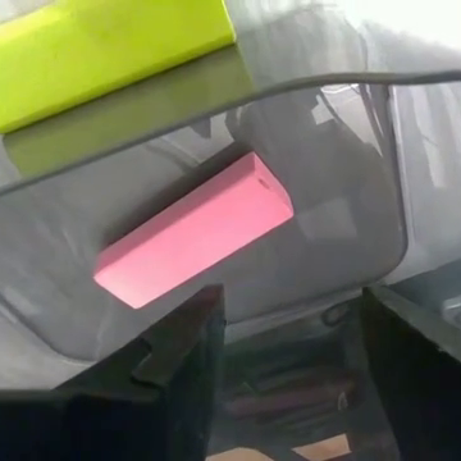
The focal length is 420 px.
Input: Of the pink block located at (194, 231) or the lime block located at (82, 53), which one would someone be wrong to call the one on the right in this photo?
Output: the lime block
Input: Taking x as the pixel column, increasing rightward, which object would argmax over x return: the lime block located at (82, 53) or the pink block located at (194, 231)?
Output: the pink block
